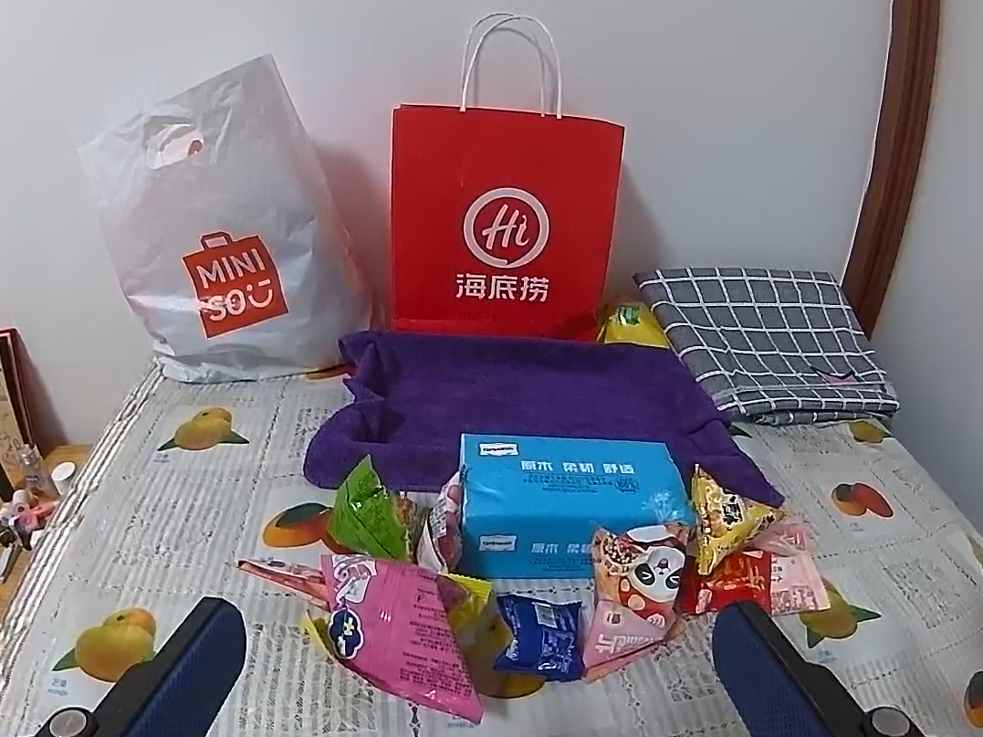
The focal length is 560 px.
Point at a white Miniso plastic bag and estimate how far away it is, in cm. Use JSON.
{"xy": [218, 222], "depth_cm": 43.9}
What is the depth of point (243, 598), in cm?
33.1
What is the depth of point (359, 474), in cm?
35.4
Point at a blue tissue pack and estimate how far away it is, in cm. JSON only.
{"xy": [538, 499], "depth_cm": 34.8}
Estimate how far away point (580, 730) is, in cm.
27.4
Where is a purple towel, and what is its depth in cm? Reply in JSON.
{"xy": [422, 391], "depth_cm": 54.7}
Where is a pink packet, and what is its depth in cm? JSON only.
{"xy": [391, 635], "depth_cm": 25.9}
